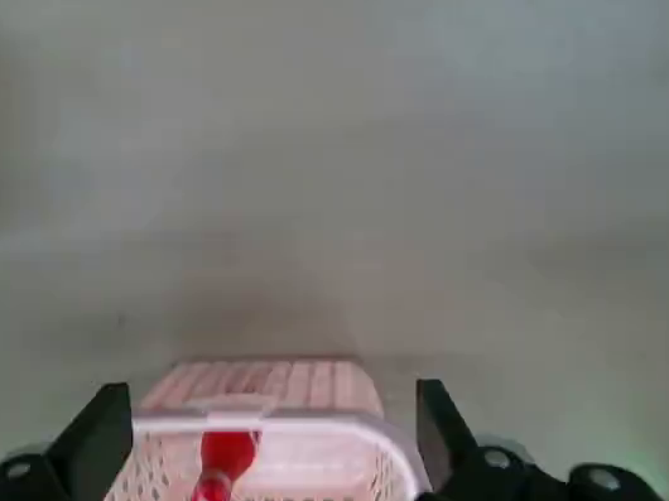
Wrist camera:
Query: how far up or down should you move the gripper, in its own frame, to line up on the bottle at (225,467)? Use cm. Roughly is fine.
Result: The TCP, moving up or down in the gripper's own frame to center on the bottle at (225,467), needs to go 19cm down.
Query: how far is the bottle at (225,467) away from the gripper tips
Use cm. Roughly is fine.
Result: The bottle at (225,467) sits 32cm from the gripper's fingertips.
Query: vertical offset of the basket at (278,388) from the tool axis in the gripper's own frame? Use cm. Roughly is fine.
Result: In the tool frame, the vertical correction needed to align with the basket at (278,388) is 15cm down.
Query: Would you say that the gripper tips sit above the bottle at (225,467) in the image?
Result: Yes.
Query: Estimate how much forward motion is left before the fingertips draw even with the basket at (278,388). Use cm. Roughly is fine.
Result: The fingertips would draw level with the basket at (278,388) after a forward move of 29cm.
